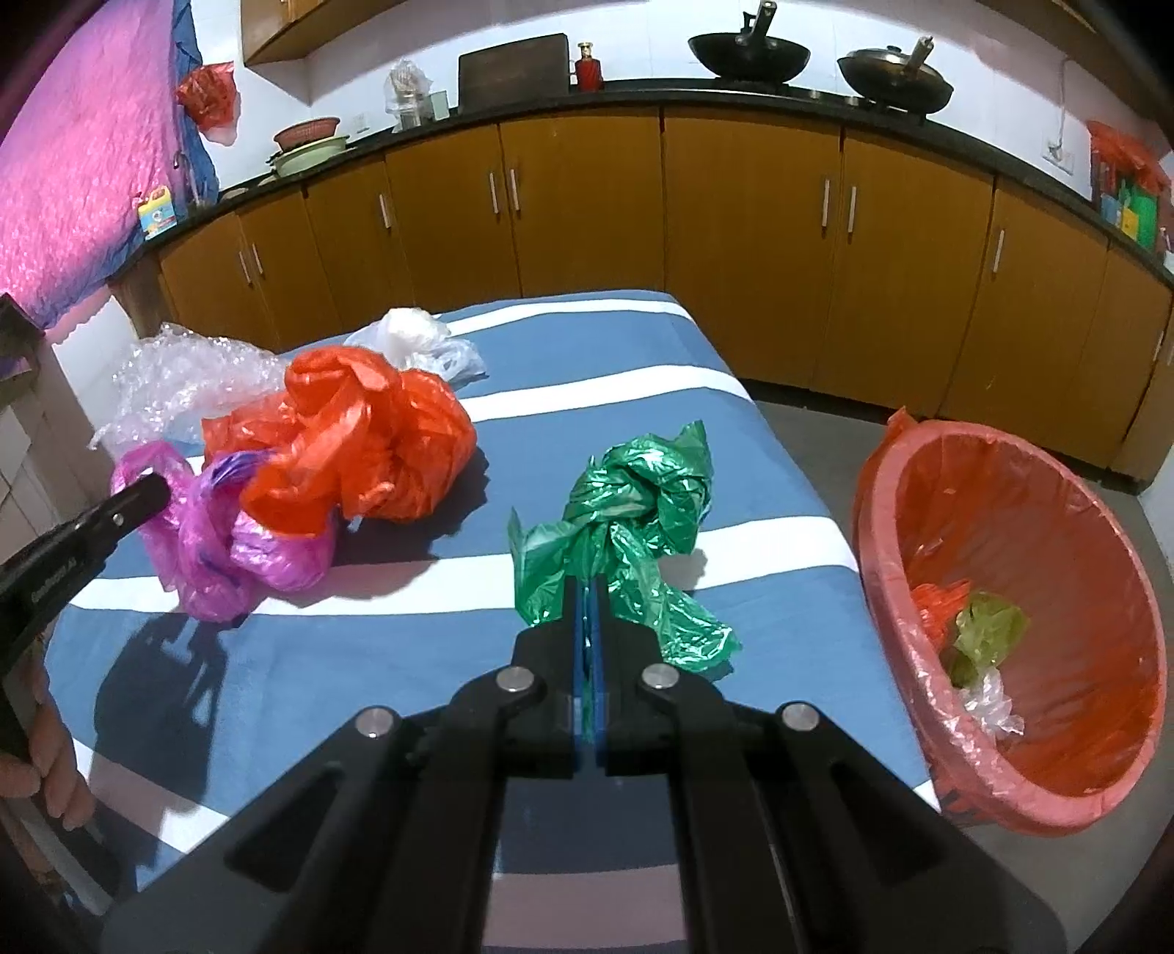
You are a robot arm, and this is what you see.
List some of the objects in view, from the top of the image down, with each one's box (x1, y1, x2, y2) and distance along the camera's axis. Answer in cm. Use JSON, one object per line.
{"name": "wooden cabinet", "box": [663, 109, 840, 387], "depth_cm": 77.6}
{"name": "wooden cabinet", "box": [500, 109, 665, 296], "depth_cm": 90.1}
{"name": "wooden cabinet", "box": [386, 125, 520, 312], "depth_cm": 96.8}
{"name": "wooden cabinet", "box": [814, 132, 993, 415], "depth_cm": 65.3}
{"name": "wooden cabinet", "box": [306, 158, 415, 332], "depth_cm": 108.6}
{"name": "wooden cabinet", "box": [239, 191, 342, 350], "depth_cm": 106.0}
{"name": "clear plastic bag", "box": [344, 308, 486, 388], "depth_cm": 29.2}
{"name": "red plastic bag", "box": [203, 346, 475, 535], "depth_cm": 15.4}

